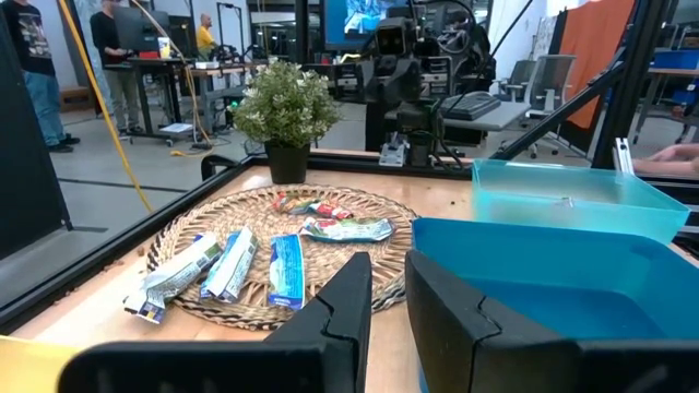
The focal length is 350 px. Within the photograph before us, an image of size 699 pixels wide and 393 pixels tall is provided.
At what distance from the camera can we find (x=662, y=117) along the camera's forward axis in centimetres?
387.1

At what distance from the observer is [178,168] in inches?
130.98

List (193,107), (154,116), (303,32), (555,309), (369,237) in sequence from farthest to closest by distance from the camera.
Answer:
(154,116) > (193,107) > (303,32) > (369,237) > (555,309)

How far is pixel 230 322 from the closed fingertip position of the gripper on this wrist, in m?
0.269

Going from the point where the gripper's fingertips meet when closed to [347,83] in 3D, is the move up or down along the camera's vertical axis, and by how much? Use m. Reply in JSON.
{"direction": "up", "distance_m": 0.205}

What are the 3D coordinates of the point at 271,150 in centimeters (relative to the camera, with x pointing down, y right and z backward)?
(-9.2, -14.8, -64.5)

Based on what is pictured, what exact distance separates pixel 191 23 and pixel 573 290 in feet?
14.741

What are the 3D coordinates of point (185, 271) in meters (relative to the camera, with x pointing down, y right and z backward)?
(0.073, -0.173, -0.363)

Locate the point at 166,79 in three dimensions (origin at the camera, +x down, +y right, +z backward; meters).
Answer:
(-1.384, -2.123, -4.003)

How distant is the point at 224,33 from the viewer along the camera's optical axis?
13.732 feet

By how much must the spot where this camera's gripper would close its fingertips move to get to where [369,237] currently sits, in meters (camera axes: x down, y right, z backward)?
(0.030, 0.012, -0.358)

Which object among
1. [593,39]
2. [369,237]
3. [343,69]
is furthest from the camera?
[593,39]

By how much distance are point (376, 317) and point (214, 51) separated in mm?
4341

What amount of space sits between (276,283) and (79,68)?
263.42 inches

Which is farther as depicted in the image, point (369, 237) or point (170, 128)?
point (170, 128)

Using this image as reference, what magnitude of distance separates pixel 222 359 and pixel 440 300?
0.165 ft

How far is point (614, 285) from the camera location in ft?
1.261

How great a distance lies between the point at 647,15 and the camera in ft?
1.920

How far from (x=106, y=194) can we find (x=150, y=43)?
1836 mm

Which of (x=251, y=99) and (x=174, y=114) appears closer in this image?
(x=251, y=99)

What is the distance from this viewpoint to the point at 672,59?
125.36 inches

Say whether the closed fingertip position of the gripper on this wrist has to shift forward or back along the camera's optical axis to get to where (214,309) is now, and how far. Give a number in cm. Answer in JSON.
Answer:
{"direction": "forward", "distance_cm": 23.2}

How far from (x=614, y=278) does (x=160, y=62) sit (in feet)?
13.553

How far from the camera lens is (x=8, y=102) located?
1908 millimetres

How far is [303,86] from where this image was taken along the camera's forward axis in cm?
59.2

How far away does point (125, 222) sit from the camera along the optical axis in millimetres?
2385

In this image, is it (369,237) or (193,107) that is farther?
(193,107)
